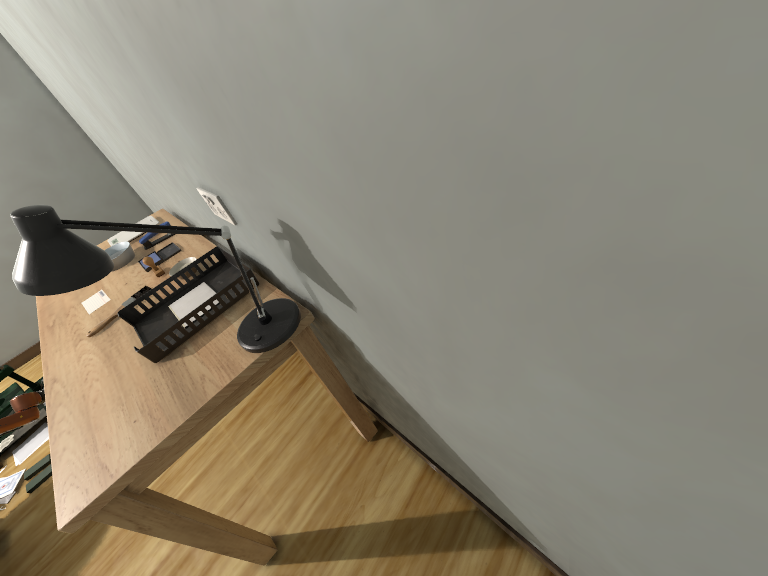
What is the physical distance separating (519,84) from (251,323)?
0.812 m

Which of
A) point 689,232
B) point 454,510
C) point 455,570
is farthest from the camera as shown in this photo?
point 454,510

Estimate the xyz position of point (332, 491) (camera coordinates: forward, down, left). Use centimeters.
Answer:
(123.9, 76.7, 19.4)

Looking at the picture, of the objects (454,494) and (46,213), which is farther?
(454,494)

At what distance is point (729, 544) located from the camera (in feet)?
1.051

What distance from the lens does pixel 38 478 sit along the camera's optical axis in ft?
5.278

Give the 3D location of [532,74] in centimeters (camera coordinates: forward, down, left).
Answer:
(17.6, -11.5, -8.0)

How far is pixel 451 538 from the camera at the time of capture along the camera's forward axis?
1.049 m

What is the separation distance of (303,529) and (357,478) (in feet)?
0.803

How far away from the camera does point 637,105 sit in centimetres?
15.5

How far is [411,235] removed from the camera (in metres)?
0.353

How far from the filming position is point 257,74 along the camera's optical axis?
1.168ft

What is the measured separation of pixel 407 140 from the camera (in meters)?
0.269

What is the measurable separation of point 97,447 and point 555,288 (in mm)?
957

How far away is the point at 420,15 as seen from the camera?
197 millimetres

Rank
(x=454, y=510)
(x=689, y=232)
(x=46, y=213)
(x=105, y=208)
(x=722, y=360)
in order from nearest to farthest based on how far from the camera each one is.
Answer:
(x=689, y=232)
(x=722, y=360)
(x=46, y=213)
(x=454, y=510)
(x=105, y=208)

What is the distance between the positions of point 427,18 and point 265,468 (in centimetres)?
157.6

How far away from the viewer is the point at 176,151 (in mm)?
823

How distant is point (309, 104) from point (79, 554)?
1967 mm

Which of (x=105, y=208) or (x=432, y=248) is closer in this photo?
(x=432, y=248)

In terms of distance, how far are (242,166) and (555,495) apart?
30.63 inches

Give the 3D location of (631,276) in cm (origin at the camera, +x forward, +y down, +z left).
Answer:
(21.2, -0.7, -16.0)
